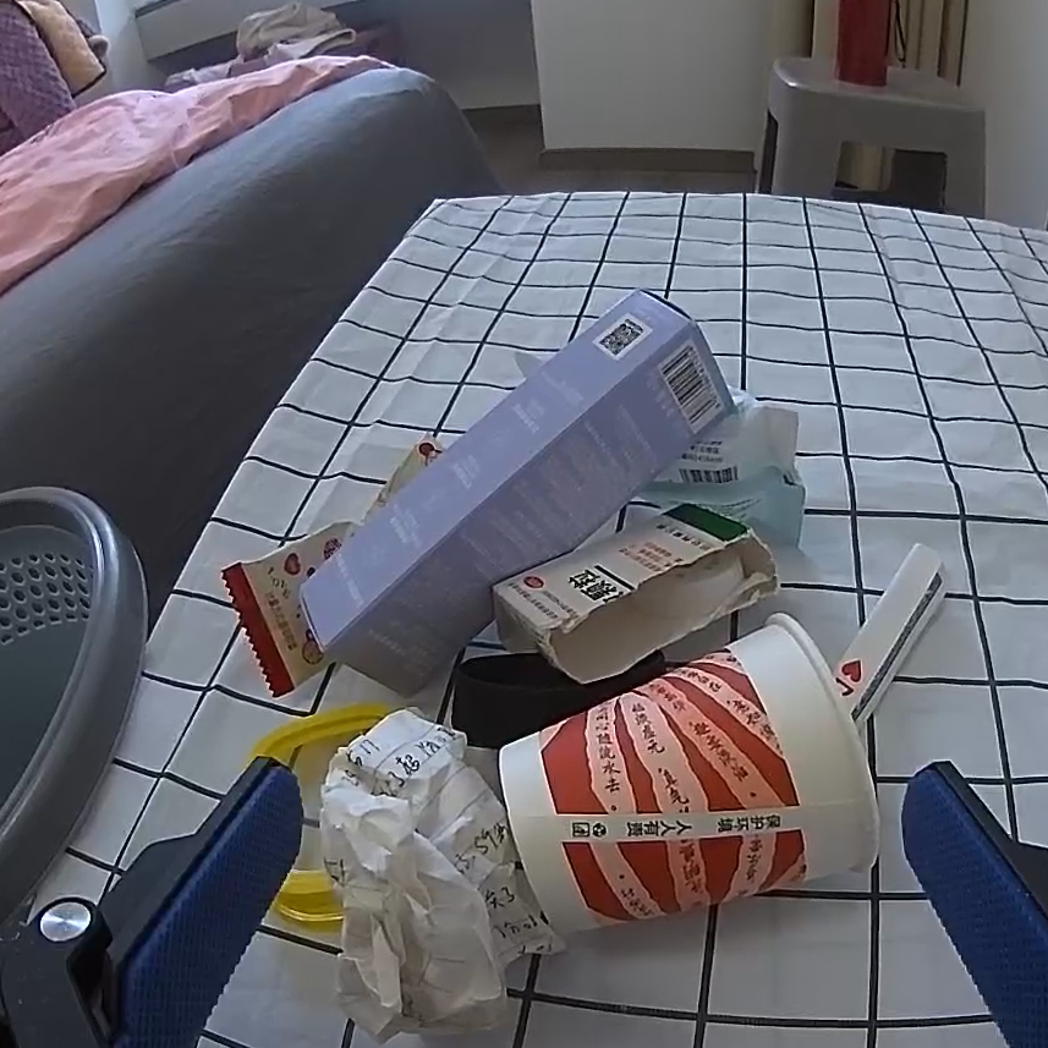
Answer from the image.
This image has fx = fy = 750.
If this photo were flipped vertically, which side would the paper cup be on, left or right?
right
To put the paper cup dead centre, is aiming the camera a bit more to the right the correct fix?
yes
